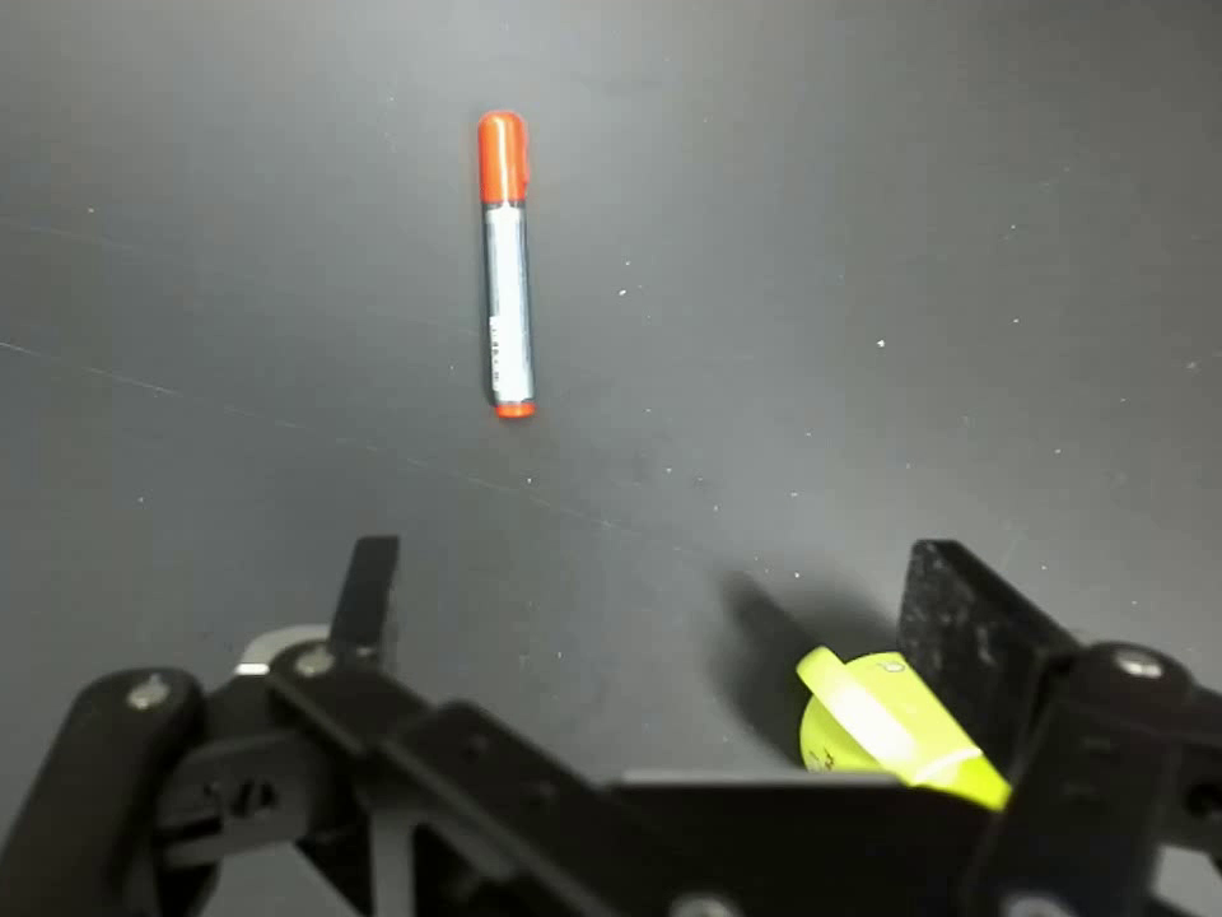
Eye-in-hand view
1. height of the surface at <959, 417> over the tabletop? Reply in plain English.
It's 0.0cm up.
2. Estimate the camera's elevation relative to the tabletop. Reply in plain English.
It's 43.2cm up.
